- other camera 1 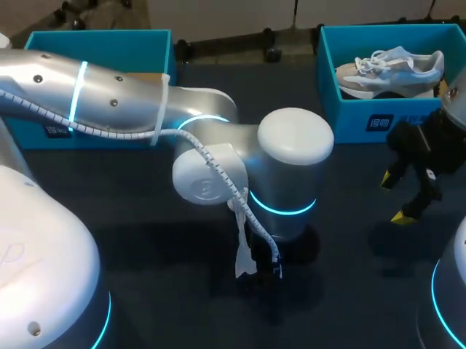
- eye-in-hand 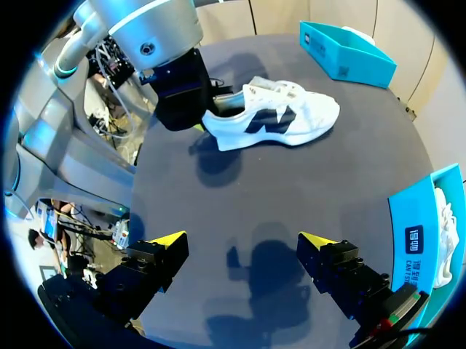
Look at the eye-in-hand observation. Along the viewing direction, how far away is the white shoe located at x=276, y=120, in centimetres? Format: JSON {"value_cm": 26.2}
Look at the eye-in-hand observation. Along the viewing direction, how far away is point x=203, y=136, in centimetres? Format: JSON {"value_cm": 36.3}
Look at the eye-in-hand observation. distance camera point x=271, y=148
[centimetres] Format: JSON {"value_cm": 31.7}
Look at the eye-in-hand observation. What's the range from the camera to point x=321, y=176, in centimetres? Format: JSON {"value_cm": 27.7}
